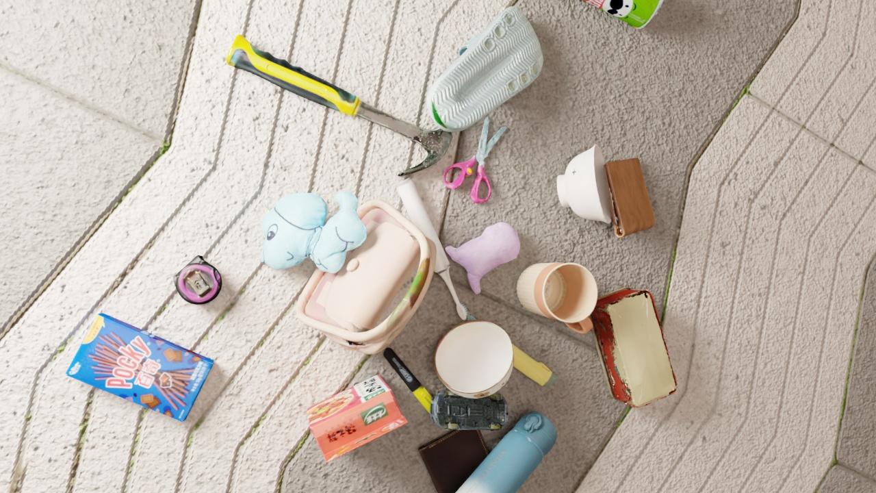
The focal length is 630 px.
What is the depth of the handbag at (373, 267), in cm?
78.3
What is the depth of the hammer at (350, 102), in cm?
87.3
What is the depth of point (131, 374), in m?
0.80
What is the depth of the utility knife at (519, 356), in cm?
94.2
